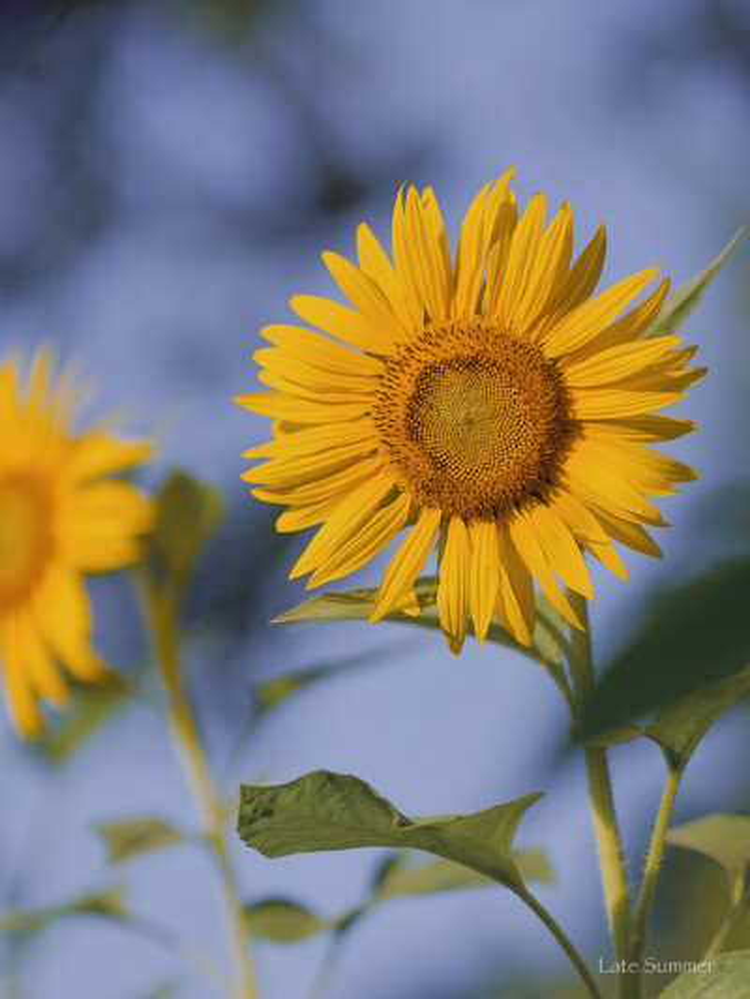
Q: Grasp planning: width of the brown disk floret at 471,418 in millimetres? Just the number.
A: 64
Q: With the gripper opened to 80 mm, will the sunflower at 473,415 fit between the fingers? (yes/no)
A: no
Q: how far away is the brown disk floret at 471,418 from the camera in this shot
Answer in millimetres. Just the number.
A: 573
